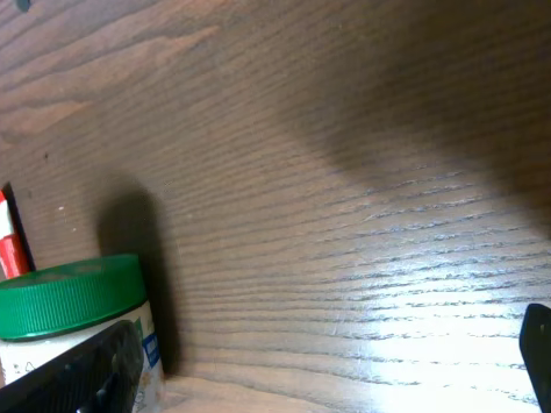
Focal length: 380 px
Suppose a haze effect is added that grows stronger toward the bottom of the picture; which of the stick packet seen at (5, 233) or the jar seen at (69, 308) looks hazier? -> The jar.
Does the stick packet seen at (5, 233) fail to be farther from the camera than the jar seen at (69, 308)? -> No.
